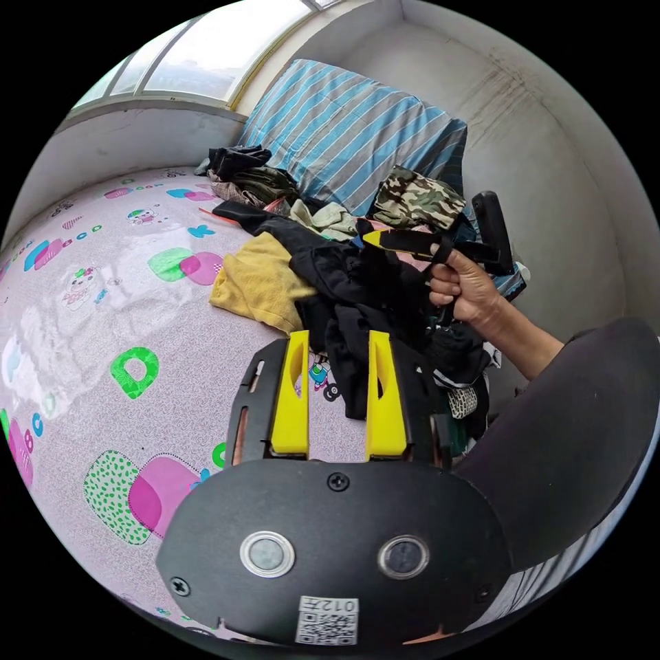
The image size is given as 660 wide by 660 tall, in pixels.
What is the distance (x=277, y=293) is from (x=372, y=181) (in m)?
0.906

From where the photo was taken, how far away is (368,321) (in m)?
0.399

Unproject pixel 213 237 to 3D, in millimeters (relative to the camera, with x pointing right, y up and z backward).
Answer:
(-405, 331, -536)

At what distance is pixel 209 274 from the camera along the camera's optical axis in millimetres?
445

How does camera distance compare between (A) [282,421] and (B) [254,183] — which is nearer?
(A) [282,421]

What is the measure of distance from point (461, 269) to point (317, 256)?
42.4 cm

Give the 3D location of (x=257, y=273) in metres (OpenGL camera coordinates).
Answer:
(-0.175, 0.142, -0.420)

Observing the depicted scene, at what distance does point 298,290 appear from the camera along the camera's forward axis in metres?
0.479

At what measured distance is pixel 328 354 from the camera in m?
0.437

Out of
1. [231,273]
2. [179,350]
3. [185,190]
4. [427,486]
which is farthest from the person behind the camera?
[185,190]

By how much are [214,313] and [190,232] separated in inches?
14.73

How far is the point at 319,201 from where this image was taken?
0.976 metres

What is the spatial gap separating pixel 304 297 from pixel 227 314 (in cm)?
19.0

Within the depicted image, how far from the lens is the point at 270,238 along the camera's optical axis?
580 millimetres

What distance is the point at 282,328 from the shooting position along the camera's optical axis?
16.11 inches

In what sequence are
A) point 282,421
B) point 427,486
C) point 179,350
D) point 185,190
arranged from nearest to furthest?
point 427,486, point 282,421, point 179,350, point 185,190

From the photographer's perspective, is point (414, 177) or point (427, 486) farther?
point (414, 177)

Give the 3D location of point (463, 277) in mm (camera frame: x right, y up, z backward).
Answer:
(158, 69, -196)

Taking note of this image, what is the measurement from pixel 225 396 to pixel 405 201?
1146mm

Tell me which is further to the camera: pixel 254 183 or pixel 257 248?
pixel 254 183

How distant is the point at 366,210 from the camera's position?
0.940 metres

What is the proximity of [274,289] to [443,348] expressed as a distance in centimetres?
46.6

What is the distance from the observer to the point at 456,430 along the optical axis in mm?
493
